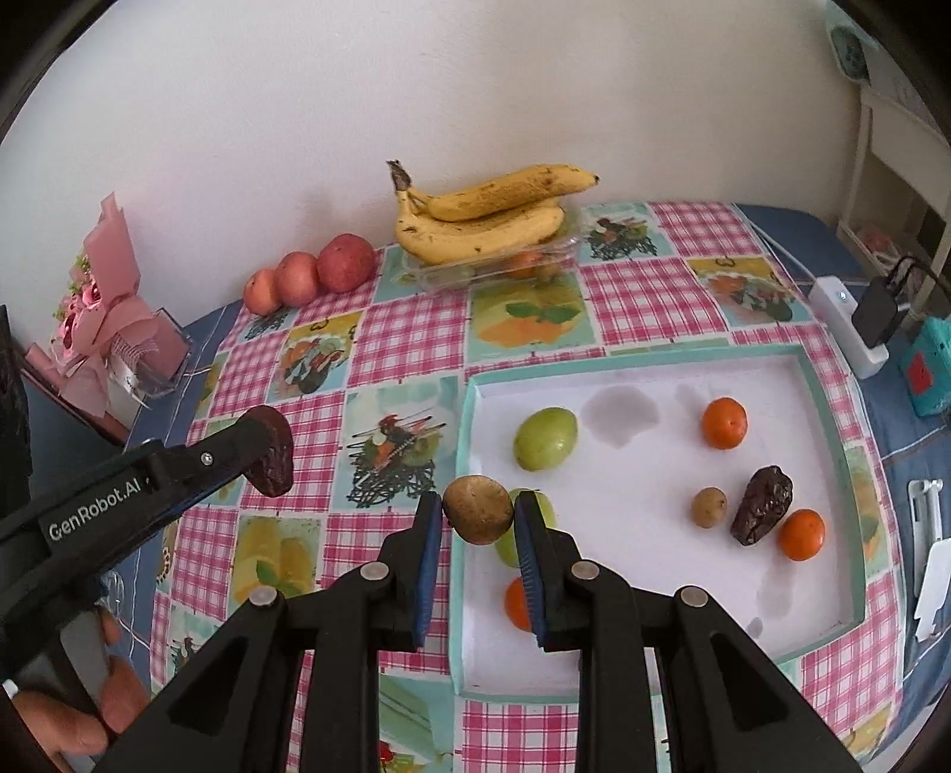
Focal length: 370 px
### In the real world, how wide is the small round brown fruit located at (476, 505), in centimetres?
roughly 2.1 cm

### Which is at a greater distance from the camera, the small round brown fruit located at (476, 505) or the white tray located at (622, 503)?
The white tray sits farther back.

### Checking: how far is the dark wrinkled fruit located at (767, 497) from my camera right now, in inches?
About 6.5 in from the camera.

